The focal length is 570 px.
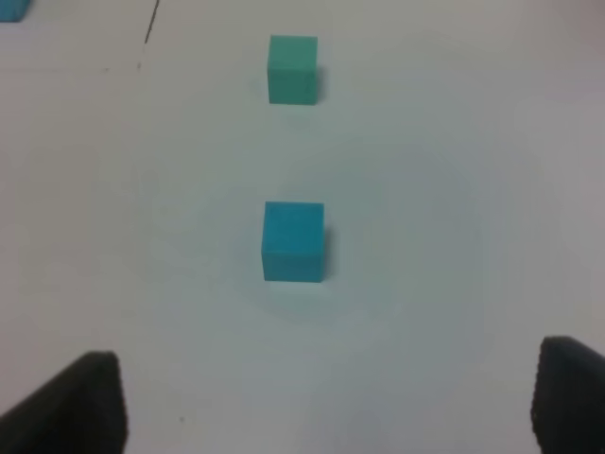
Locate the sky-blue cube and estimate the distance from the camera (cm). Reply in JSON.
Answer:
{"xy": [294, 241], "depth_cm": 37.5}

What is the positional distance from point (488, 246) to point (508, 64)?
0.697ft

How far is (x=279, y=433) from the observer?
0.344 meters

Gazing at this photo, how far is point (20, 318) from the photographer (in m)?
0.383

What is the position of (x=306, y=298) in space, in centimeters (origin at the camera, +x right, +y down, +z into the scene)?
(0.2, 4.9, 39.6)

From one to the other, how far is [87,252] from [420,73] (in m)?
0.330

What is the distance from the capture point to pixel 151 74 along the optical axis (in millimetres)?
524

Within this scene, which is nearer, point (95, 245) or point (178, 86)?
point (95, 245)

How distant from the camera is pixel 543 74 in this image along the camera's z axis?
1.764 ft

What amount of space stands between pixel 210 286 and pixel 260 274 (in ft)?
0.117

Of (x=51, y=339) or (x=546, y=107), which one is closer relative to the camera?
(x=51, y=339)

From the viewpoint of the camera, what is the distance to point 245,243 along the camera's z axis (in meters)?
0.421

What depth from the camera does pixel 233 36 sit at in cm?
56.0

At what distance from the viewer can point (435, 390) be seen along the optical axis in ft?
1.185

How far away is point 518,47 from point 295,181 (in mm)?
273

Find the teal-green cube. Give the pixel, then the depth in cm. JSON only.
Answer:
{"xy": [294, 69], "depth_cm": 47.5}

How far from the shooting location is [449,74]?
1.754ft

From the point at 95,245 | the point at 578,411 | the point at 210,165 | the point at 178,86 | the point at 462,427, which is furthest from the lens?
the point at 178,86

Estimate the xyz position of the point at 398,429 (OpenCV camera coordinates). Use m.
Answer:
(0.056, 0.121, 0.347)
